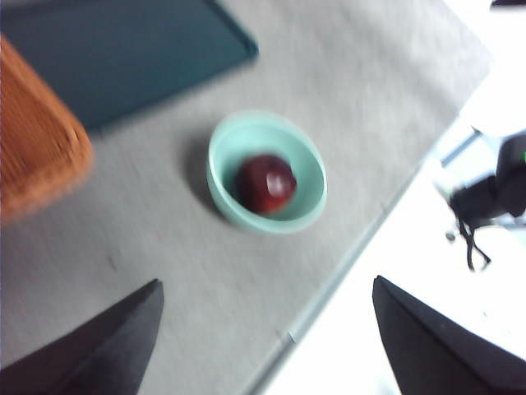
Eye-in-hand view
To fit around the red-and-yellow apple-like fruit at (x=265, y=180), the fingers should spread 2.2 in.
The distance from the camera to the bowl at (x=245, y=135) is 15.0 in.
